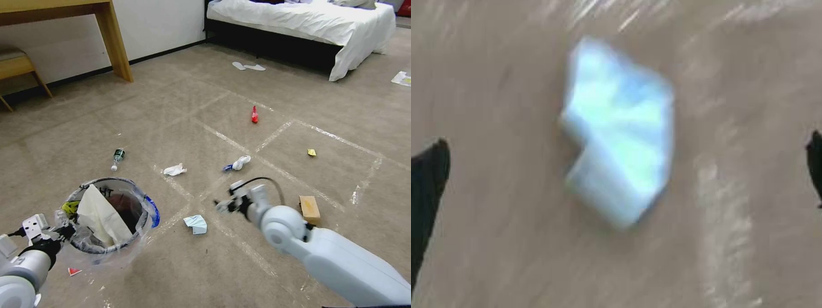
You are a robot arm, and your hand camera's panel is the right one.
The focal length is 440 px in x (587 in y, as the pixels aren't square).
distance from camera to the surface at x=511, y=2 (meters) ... 0.42
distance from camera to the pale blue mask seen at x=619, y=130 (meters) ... 0.37
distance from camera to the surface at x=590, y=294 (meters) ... 0.36
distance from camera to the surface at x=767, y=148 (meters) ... 0.40
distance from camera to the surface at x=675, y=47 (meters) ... 0.42
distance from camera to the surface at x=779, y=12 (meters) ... 0.43
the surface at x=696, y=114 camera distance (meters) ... 0.40
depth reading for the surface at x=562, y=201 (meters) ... 0.38
